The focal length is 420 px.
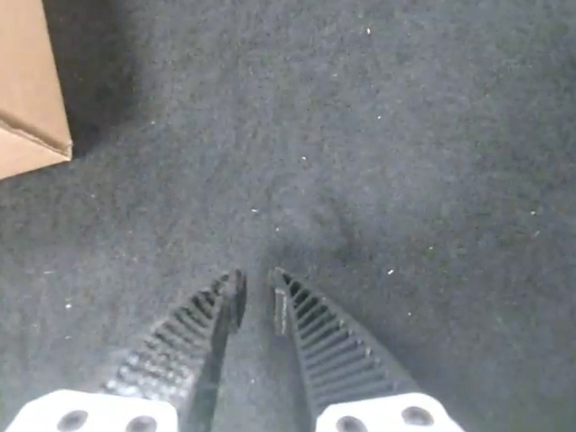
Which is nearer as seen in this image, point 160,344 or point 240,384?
point 160,344

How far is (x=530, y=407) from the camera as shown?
144 millimetres

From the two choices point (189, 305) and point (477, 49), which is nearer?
point (189, 305)

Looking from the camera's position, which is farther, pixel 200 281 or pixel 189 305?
pixel 200 281

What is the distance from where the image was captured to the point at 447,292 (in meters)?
0.148

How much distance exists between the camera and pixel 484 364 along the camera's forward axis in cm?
14.6

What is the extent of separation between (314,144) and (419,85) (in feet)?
0.143

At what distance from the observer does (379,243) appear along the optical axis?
151 millimetres

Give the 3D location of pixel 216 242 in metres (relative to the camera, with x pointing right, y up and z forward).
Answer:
(-0.026, -0.010, 0.154)

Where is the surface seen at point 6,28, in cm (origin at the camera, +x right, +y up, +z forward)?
(-9.3, 6.2, 13.7)

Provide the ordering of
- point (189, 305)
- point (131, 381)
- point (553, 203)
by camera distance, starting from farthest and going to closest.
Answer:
point (553, 203), point (189, 305), point (131, 381)

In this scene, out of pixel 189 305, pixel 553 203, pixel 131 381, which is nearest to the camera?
pixel 131 381

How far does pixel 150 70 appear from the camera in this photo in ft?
0.529

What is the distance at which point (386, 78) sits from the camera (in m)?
0.155

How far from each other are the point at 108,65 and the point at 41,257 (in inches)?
3.06

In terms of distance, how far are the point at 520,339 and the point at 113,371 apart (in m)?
0.129

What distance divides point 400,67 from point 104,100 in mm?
112

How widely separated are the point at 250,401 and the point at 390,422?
8.6 centimetres

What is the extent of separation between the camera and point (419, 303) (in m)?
0.148

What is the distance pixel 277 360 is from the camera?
0.491ft

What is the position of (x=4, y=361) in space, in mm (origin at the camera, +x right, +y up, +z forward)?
(-106, -54, 156)

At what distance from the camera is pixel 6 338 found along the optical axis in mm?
157

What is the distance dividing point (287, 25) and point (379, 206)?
0.251 ft
